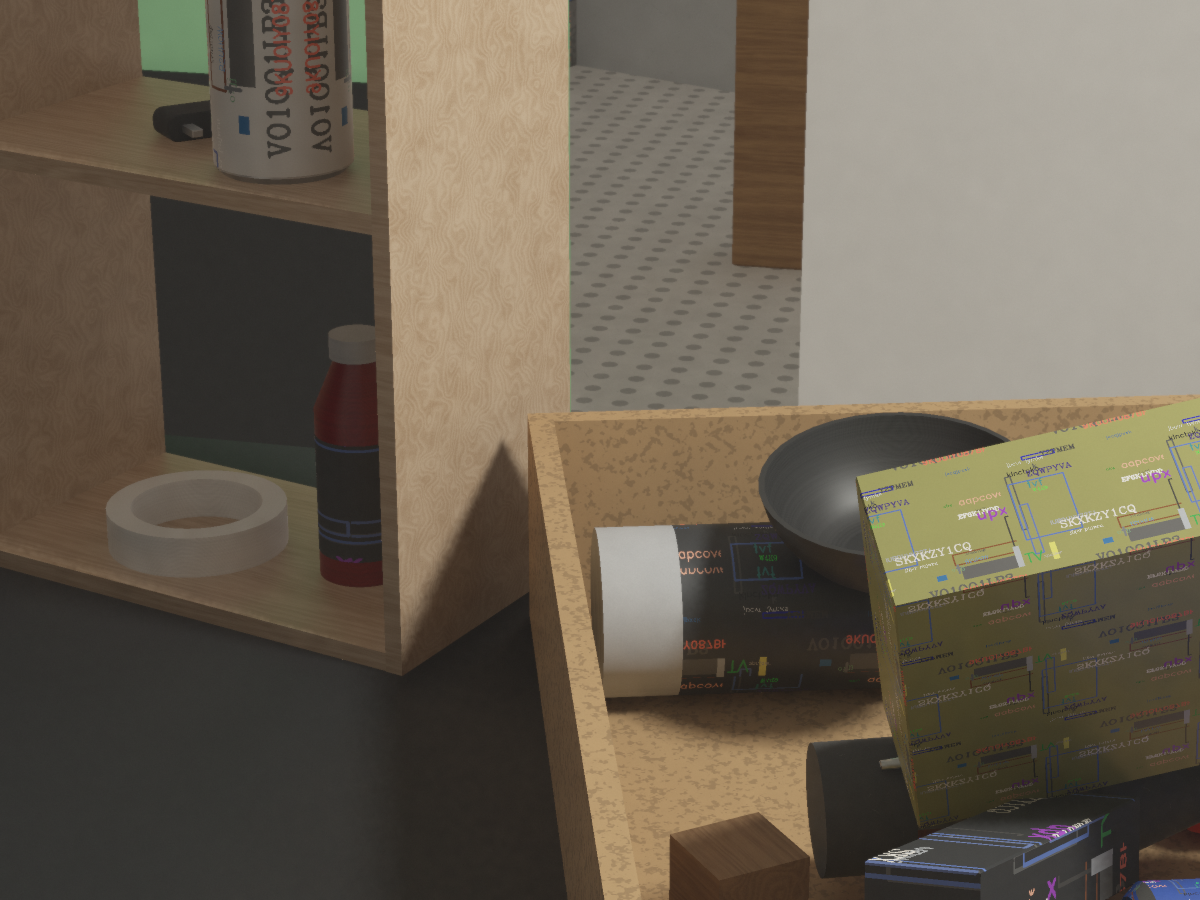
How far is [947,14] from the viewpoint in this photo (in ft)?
8.144

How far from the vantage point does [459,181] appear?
142.1 centimetres

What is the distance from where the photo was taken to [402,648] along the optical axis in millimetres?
1457

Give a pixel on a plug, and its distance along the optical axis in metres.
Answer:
(184, 121), 1.505 metres

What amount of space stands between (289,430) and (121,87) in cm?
115.1

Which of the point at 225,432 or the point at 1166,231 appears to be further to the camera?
the point at 225,432

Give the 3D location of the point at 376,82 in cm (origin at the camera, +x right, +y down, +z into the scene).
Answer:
(-10.9, -18.0, 134.9)

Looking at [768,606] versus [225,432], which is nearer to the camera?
[768,606]

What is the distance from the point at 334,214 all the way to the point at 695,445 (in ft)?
0.792

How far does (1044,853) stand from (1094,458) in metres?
0.154

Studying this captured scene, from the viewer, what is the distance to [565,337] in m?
1.546

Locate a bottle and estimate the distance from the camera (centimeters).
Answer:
(349, 461), 151.7 centimeters

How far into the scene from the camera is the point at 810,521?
1.400 m

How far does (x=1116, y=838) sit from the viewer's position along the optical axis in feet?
3.759

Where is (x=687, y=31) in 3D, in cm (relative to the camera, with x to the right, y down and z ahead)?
(16.5, -78.7, 518.1)

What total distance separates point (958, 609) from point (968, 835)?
0.092 metres

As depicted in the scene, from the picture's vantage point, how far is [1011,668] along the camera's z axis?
3.580 ft

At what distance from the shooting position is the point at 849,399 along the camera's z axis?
2635mm

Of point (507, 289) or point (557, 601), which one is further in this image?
point (507, 289)
